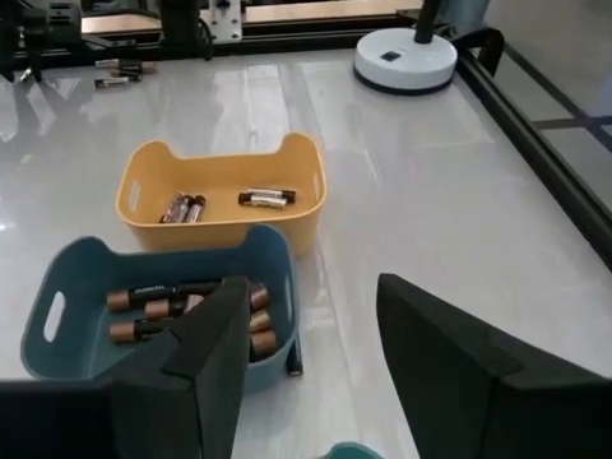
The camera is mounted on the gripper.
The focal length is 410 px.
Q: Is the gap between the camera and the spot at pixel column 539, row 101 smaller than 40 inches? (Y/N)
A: N
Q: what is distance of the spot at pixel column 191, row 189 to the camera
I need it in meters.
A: The spot at pixel column 191, row 189 sits about 0.378 meters away.
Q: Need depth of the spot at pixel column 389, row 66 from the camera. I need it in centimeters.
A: It's about 50.6 centimeters away.
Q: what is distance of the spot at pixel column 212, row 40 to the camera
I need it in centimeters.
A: Around 58.1 centimeters.
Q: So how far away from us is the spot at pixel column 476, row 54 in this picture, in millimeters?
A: Roughly 585 millimeters from the viewpoint.
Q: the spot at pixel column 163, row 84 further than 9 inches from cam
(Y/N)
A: Y
